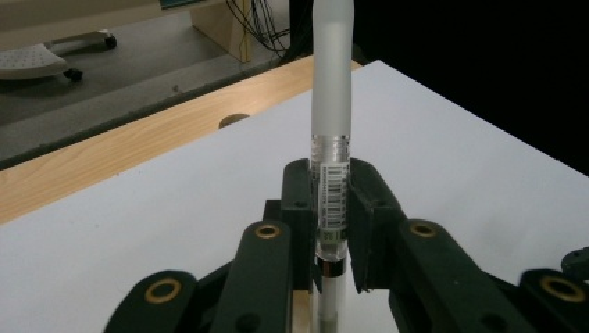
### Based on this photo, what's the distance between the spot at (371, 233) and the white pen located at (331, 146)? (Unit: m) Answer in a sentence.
The straight-line distance between the spot at (371, 233) and the white pen located at (331, 146) is 0.03 metres.

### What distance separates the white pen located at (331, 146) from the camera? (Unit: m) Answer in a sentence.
The estimated depth of the white pen located at (331, 146) from the camera is 0.09 metres.

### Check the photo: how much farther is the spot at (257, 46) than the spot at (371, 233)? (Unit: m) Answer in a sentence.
The distance from the camera to the spot at (257, 46) exceeds that to the spot at (371, 233) by 1.68 metres.

